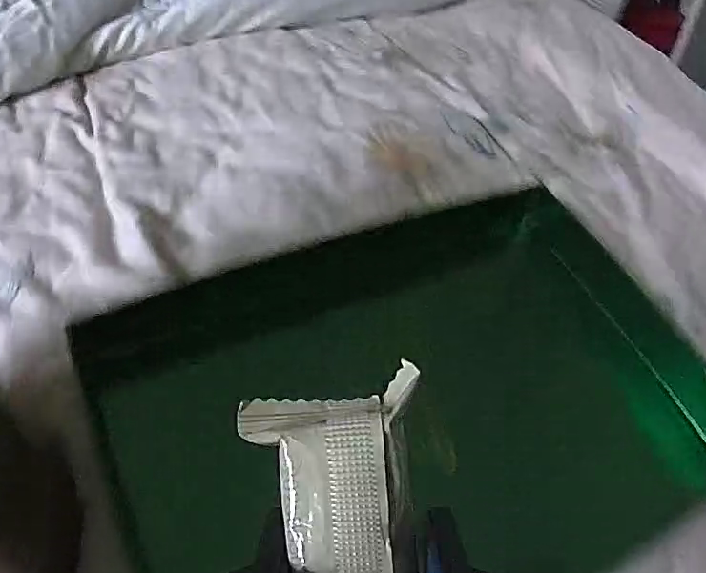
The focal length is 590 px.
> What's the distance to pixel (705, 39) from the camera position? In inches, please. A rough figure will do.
48
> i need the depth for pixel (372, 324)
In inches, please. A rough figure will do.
13
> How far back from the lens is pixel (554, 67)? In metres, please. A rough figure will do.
0.58
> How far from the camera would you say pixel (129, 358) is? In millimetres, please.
291
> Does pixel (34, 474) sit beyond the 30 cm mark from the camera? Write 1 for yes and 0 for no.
0
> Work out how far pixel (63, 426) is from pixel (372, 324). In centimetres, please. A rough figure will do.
17
